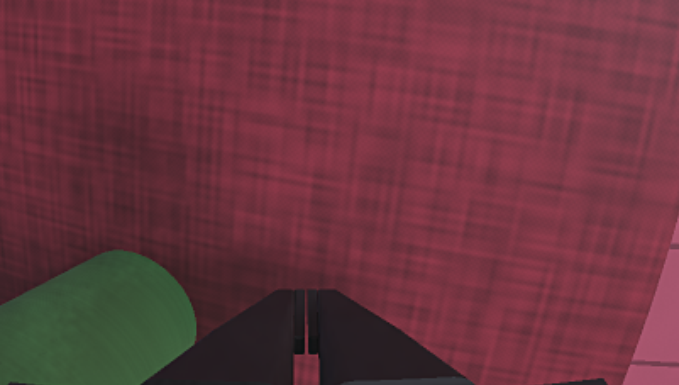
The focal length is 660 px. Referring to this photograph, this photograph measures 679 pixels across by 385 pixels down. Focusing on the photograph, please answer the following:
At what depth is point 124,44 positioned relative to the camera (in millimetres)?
230

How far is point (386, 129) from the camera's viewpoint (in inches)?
8.60

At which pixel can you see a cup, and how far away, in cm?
(34,343), 18.2 cm

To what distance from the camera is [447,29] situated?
0.20 metres

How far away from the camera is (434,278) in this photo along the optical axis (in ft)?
0.77

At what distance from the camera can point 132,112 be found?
0.24 meters

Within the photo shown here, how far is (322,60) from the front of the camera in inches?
8.47

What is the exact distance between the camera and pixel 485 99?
0.681 feet

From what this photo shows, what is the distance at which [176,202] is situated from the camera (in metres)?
0.25
